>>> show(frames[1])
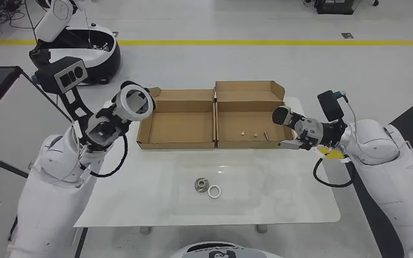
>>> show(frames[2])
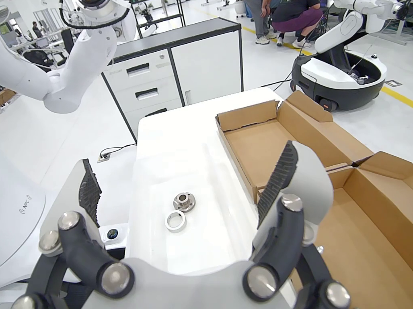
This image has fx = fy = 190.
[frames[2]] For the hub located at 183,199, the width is 0.05 metres.
